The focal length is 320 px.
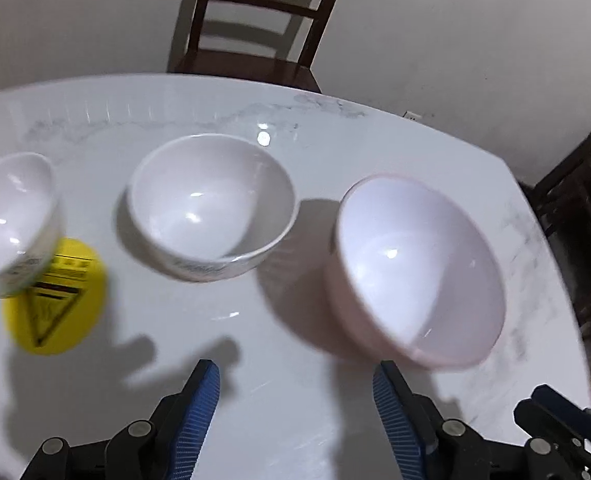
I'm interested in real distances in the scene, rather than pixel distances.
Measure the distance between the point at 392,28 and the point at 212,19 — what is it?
0.566 m

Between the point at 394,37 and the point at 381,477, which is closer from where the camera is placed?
the point at 381,477

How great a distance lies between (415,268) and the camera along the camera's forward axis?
0.933 feet

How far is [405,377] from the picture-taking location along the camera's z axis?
9.27 inches

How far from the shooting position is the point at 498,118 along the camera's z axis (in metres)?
1.205

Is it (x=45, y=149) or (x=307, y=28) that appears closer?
(x=45, y=149)

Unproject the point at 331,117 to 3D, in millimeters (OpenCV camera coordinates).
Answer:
(48, -171, 413)

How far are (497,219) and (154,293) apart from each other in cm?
46.9

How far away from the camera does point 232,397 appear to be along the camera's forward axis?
0.630 feet

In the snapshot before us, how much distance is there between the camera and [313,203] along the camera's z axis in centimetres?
31.1

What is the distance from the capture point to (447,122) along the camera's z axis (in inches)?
48.52

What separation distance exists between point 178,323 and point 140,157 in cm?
17.6

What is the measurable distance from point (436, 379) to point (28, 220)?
398 mm

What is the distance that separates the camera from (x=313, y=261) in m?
0.272

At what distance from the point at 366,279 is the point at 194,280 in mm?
148

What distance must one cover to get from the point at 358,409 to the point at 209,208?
207 mm

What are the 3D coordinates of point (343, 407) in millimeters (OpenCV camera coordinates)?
(36, 122, 208)

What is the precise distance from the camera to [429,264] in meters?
0.277

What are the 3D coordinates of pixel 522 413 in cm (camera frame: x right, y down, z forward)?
(13.8, 9.8, 13.2)

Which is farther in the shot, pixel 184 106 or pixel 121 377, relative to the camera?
pixel 184 106

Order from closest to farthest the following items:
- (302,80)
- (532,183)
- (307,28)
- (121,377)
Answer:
(121,377), (302,80), (307,28), (532,183)

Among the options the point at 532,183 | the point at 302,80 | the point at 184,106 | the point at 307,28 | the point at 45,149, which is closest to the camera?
the point at 45,149

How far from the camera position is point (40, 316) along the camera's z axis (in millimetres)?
176
